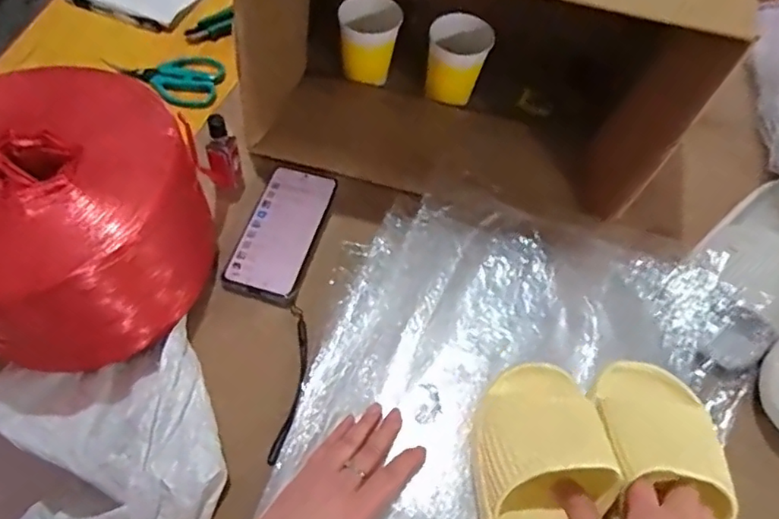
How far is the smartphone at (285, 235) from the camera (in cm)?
60.2
